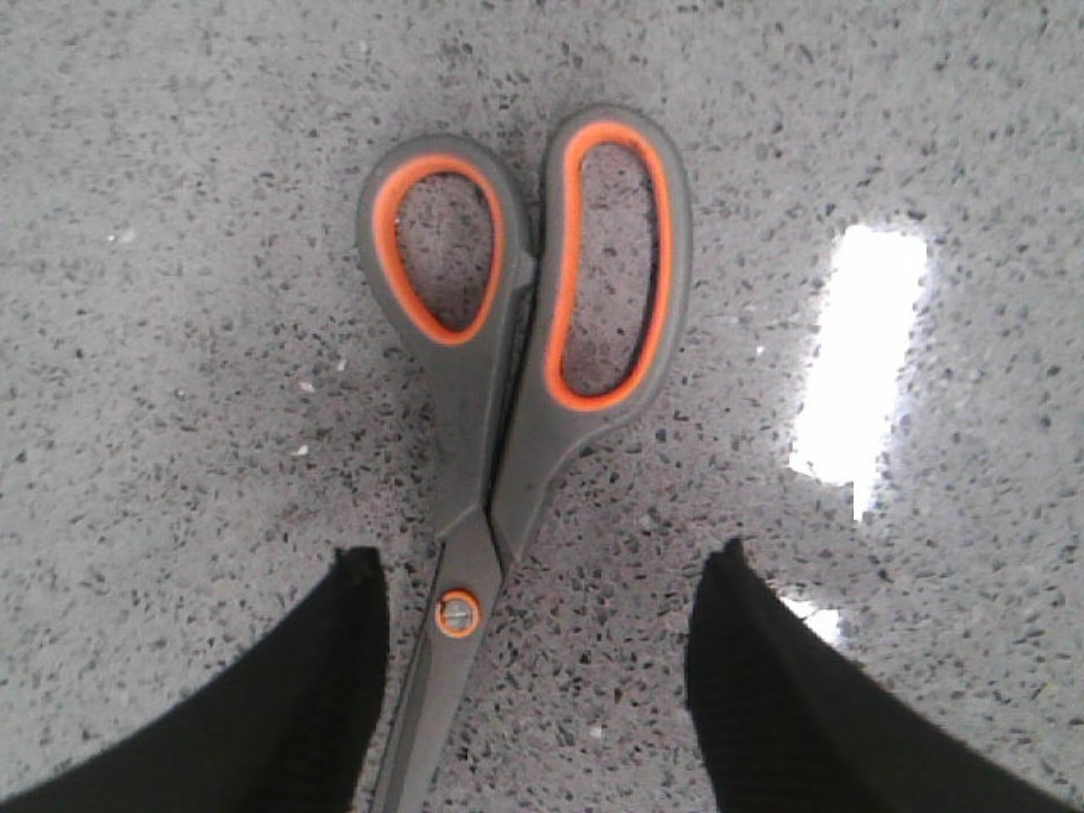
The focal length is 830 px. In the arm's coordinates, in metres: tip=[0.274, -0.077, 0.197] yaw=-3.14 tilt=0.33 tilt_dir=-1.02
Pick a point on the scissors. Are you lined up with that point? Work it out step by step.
Scissors: at (510, 427)
Going straight down, the gripper lands at: (596, 486)
Offset right in the image ≈ -0.020 m
Offset up in the image ≈ 0.014 m
Image right, in the arm's axes = (cos(yaw), sin(yaw)) = (cos(-3.14), sin(-3.14)) = (-1.000, -0.002)
Image up, in the arm's axes = (-sin(yaw), cos(yaw)) = (0.002, -1.000)
Move = offset right × image right + offset up × image up = -0.020 × (-1.000, -0.002) + 0.014 × (0.002, -1.000) = (0.020, -0.014) m
Target = tip + move = (0.274, -0.077) + (0.020, -0.014) = (0.294, -0.091) m
Distance to move = √(0.020² + (-0.014)²) = 0.024 m
Lined up (within 0.02 m)? 0.024 ≥ 0.02, so no
